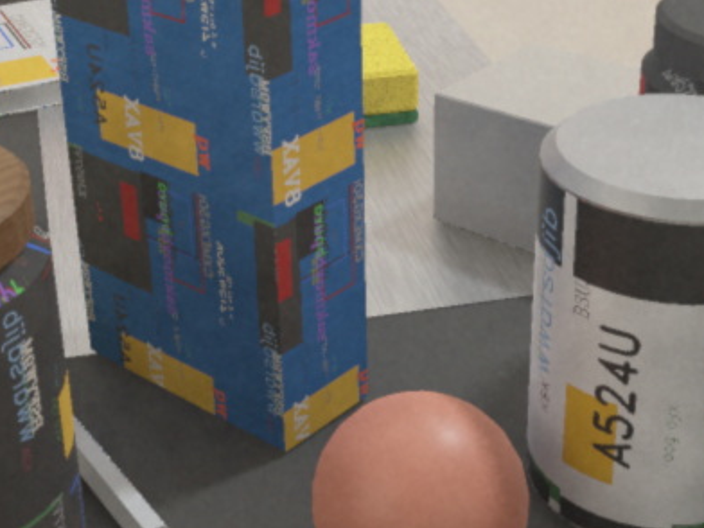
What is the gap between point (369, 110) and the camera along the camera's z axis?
662 millimetres

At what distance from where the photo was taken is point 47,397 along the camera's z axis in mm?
368

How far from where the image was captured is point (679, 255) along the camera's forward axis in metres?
0.36

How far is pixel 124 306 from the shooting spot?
0.48 m

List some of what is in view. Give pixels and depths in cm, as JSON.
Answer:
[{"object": "ball", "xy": [421, 501], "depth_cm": 36.3}, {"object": "box", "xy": [214, 108], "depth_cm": 41.4}, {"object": "pencil", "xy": [128, 505], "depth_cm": 42.0}]

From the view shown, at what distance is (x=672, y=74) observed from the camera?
44.0cm

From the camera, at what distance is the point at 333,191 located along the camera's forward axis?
432 millimetres

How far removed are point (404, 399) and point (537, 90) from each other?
21.2 cm

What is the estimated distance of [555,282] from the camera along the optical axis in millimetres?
392

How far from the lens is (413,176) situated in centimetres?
62.2

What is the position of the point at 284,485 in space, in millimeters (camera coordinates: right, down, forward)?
(-20, 66, 443)

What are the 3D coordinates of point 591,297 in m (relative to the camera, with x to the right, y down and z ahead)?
(0.062, 0.008, 0.382)
